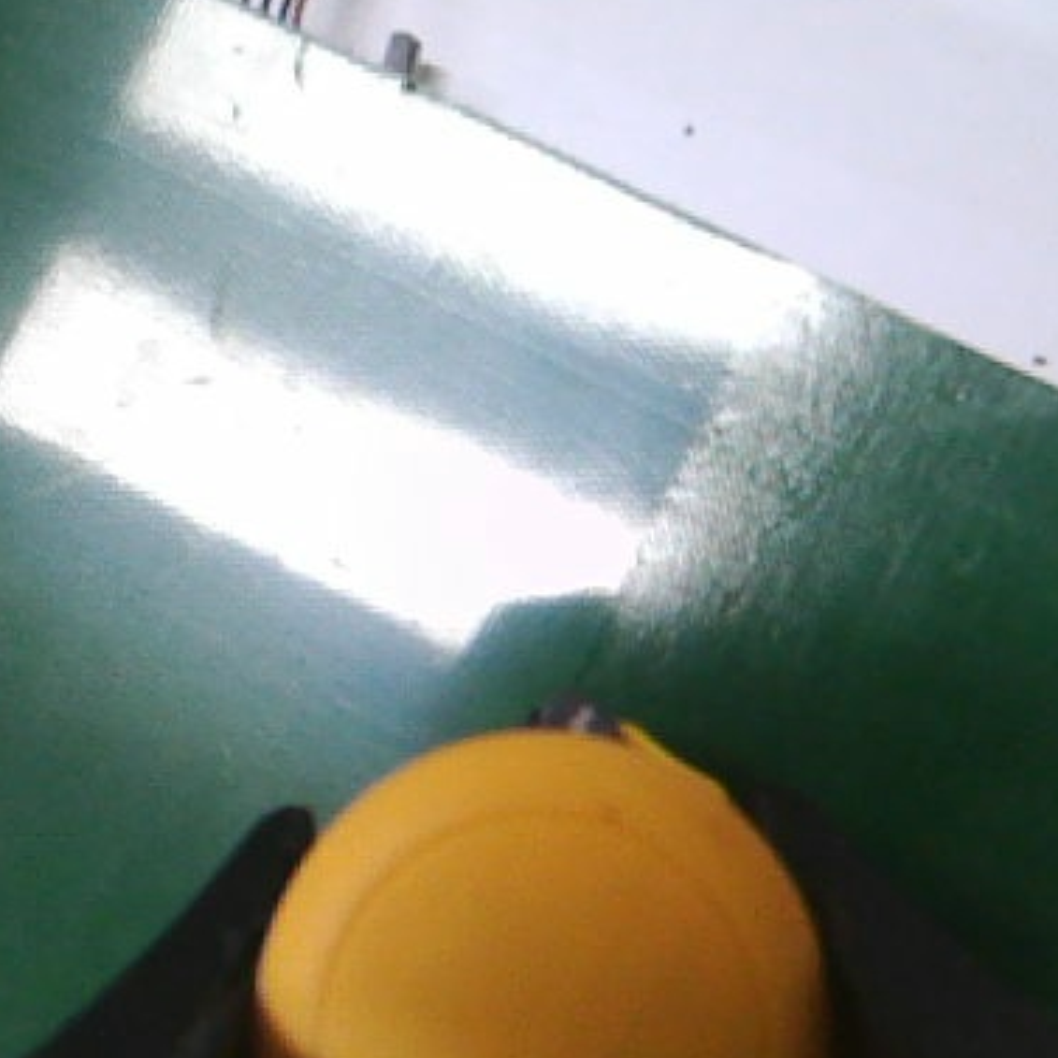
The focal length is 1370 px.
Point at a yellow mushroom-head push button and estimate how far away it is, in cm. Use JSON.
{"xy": [545, 1006], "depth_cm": 8.4}
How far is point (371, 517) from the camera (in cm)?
16.5
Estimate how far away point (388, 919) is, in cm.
8.7
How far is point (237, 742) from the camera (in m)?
0.164
